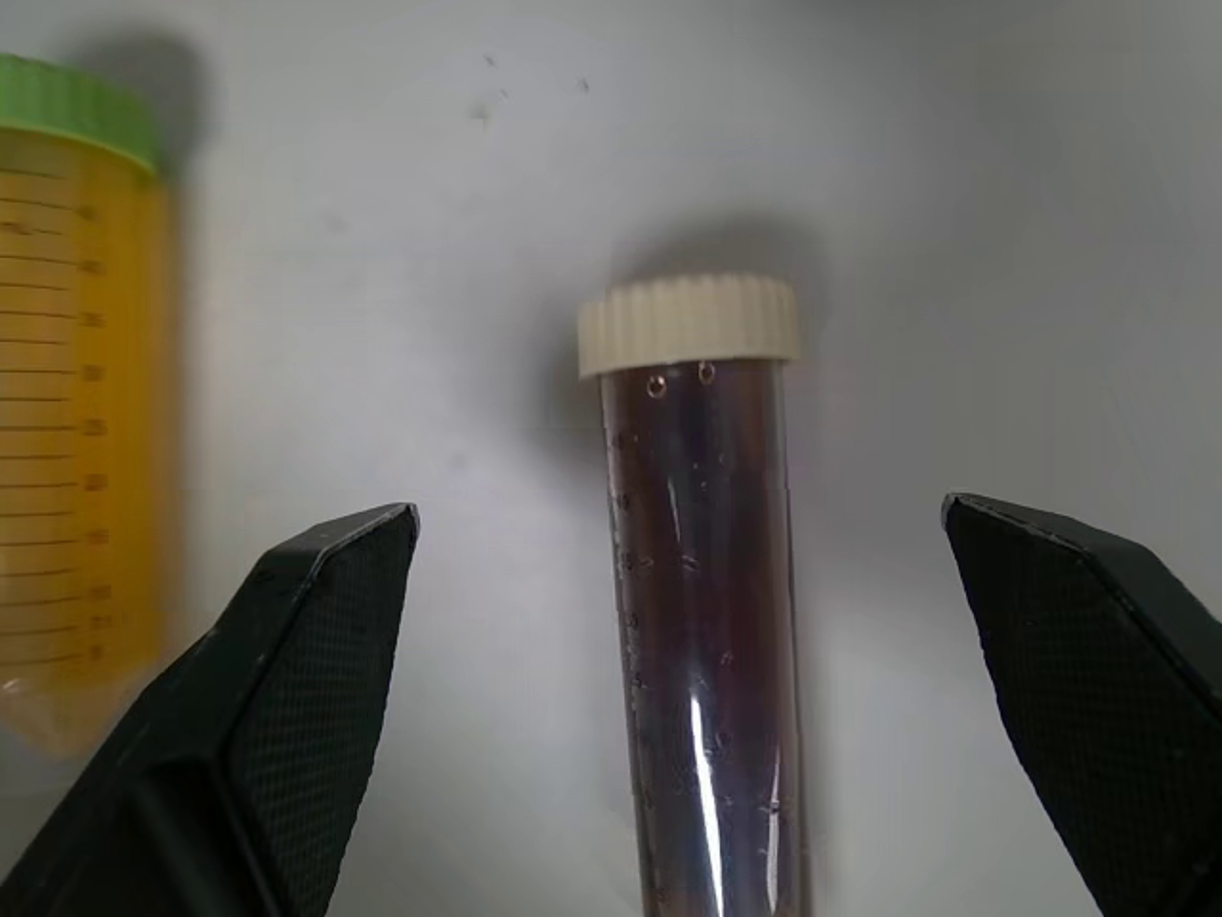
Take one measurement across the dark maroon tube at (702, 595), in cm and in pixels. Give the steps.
True span: about 2.8 cm
Opposite edges: (615, 597), (793, 594)
Span in the image = sqrt((793 - 615)^2 + (597 - 594)^2) = 178 px
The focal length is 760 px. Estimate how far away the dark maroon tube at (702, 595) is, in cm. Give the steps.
Distance from the camera = focal length * true span / span in the image = 760 * 2.8 / 178 = 12.0 cm
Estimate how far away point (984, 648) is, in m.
0.09
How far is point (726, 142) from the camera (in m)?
0.13
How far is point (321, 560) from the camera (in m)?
0.07
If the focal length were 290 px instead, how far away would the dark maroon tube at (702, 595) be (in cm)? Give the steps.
Distance from the camera = focal length * true span / span in the image = 290 * 2.8 / 178 = 4.6 cm
